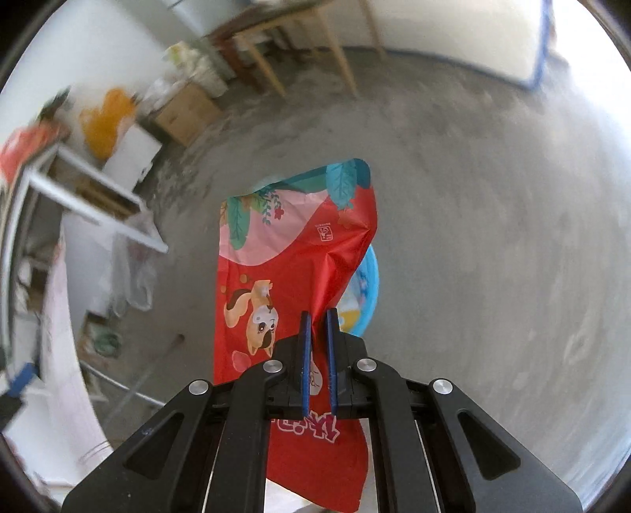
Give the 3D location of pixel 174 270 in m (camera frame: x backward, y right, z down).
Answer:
(-0.821, -0.577, 0.040)

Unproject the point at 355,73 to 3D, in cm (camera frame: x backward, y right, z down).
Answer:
(-81.1, 14.1, -79.7)

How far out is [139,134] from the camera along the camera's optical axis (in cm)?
102.5

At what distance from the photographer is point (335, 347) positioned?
0.090m

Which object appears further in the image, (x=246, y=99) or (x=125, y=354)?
(x=246, y=99)

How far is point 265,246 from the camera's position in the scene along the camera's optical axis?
0.156m

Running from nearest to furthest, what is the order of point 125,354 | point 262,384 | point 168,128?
point 262,384
point 125,354
point 168,128

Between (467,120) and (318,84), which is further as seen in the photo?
(318,84)

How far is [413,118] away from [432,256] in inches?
17.92

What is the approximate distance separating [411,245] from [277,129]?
69.2 centimetres

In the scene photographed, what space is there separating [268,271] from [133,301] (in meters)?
1.016

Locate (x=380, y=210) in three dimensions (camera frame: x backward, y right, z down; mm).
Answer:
(-575, 143, -121)

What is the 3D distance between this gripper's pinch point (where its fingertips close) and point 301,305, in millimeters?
17

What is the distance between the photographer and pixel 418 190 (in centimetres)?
55.3

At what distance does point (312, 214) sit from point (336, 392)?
97 millimetres

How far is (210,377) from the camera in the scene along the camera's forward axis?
609mm

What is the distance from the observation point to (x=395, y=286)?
508 mm

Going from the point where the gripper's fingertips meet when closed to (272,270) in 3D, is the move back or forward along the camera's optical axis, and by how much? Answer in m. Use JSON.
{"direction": "forward", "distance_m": 0.021}

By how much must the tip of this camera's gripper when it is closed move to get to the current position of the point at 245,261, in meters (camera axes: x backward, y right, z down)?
(-0.036, -0.055, -0.036)

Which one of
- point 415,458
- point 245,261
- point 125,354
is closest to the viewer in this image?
point 415,458

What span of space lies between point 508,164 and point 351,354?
686mm

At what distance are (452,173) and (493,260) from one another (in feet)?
0.807

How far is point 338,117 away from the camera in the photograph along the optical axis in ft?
2.440

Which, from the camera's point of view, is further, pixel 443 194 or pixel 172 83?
pixel 172 83

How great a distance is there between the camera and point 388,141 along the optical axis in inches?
24.90

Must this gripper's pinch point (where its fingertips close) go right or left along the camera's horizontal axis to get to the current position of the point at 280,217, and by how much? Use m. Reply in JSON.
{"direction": "left", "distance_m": 0.027}

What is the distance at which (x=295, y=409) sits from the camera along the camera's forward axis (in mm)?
64
